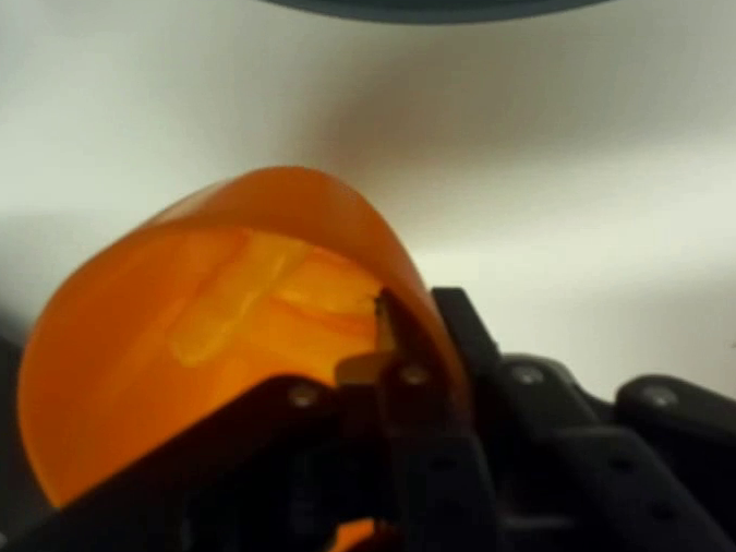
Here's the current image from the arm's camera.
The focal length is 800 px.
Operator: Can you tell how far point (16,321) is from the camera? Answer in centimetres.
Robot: 27.4 centimeters
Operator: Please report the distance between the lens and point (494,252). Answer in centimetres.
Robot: 23.8 centimeters
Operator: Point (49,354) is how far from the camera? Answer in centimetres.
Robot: 15.0 centimeters
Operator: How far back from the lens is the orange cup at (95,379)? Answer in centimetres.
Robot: 16.7 centimeters
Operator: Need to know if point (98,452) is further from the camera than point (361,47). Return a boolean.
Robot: False
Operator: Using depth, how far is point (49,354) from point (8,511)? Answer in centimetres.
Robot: 9.6 centimeters
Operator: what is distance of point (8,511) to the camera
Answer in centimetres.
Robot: 22.0 centimeters
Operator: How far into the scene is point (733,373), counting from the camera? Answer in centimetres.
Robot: 23.9 centimeters
